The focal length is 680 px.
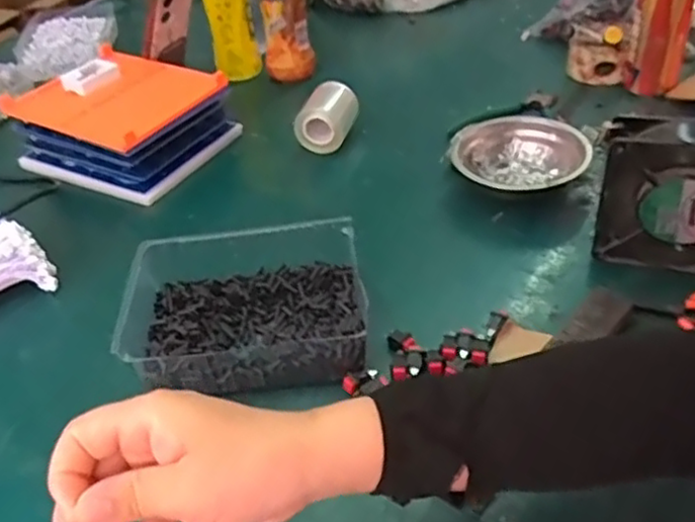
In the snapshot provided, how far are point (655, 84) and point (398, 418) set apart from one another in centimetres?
66.2

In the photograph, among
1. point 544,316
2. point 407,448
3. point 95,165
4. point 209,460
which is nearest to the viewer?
point 209,460

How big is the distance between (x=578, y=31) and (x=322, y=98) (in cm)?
32.6

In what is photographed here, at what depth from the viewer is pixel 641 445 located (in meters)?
0.350

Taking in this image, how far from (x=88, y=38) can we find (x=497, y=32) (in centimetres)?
63.9

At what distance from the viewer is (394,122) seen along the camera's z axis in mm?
832

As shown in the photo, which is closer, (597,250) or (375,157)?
(597,250)

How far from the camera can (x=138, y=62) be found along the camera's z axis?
0.825 metres

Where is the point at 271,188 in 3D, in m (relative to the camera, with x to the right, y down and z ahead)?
(-0.084, -0.080, 0.751)

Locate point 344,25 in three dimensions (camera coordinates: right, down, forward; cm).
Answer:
(-0.5, -40.6, 117.5)

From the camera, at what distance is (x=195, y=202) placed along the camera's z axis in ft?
2.407

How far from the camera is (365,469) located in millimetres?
321

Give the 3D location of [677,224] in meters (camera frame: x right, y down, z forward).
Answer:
(0.258, -0.029, 0.541)

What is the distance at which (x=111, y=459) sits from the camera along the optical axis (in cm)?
31.6

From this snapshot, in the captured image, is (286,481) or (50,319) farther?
(50,319)

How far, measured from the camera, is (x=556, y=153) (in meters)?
0.701

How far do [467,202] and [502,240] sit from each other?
0.055 meters

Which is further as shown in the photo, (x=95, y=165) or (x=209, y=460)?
(x=95, y=165)

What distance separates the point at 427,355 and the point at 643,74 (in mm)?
512

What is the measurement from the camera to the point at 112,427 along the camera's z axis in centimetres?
30.2

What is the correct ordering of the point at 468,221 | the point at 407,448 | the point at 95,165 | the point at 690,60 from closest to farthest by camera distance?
the point at 407,448, the point at 468,221, the point at 95,165, the point at 690,60

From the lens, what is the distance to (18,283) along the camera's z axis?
0.615 metres

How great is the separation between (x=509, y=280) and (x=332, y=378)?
7.19 inches
